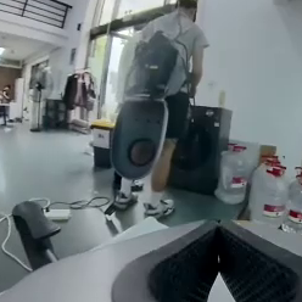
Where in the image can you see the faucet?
[32,229]

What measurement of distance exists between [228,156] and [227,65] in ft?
4.452

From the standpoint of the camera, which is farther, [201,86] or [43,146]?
[43,146]

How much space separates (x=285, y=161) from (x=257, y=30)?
174.5 cm

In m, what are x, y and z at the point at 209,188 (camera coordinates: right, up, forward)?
(0.553, -0.372, 1.719)

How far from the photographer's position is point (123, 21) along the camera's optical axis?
3.876 m

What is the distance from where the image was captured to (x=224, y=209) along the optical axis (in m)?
1.502

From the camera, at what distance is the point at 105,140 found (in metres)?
2.406

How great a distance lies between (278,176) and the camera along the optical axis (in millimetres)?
1171

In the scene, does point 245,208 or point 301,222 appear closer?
point 301,222

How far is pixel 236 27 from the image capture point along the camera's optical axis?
193.9cm

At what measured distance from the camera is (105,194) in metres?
1.769

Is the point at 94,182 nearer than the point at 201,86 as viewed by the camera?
Yes

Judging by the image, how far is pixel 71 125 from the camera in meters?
5.285

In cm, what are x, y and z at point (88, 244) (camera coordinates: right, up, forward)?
(-39.9, -55.7, 111.6)

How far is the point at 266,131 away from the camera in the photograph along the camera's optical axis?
1.917 meters

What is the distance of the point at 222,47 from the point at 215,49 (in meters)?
0.113

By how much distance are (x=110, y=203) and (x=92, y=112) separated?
3.610 metres
